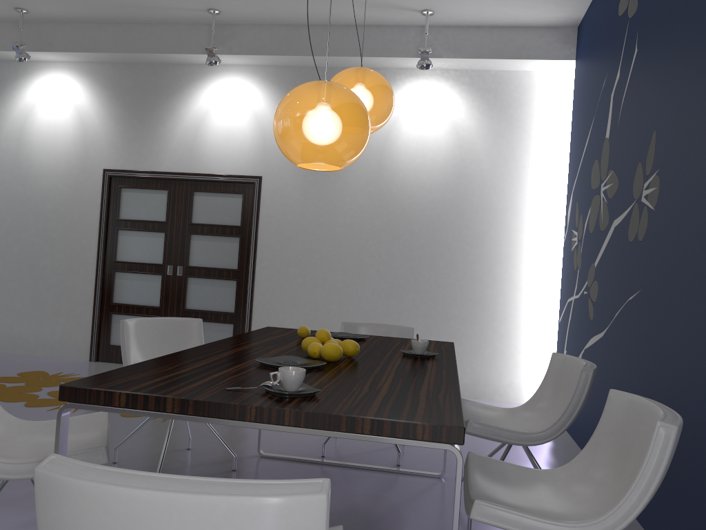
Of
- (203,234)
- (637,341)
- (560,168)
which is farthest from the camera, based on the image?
(203,234)

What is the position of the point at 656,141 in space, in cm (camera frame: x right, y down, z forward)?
(158, -64, 318)

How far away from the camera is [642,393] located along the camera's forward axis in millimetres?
3138

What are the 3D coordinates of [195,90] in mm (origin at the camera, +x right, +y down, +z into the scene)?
(-1651, -1824, 6407)

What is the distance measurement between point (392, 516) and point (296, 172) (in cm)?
401

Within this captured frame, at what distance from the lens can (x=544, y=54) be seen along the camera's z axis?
559 cm

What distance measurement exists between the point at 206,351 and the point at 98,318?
4508 millimetres

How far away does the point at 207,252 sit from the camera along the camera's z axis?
21.0 ft

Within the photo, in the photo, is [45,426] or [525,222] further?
[525,222]

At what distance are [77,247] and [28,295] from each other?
0.77 metres

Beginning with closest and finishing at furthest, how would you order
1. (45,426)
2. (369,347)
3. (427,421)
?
1. (427,421)
2. (45,426)
3. (369,347)

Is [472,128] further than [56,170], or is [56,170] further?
[56,170]

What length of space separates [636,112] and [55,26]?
224 inches

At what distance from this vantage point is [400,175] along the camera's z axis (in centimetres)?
607

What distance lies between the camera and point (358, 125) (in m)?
2.12

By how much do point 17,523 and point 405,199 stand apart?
434 centimetres

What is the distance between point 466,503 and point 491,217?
14.0 feet

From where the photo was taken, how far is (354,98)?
2.14 m

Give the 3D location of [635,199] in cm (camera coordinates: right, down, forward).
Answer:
(160, -37, 348)

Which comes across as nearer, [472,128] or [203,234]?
[472,128]

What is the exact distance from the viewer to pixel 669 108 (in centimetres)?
302

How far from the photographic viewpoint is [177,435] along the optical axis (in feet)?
13.1

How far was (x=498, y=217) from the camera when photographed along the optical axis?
5.92m
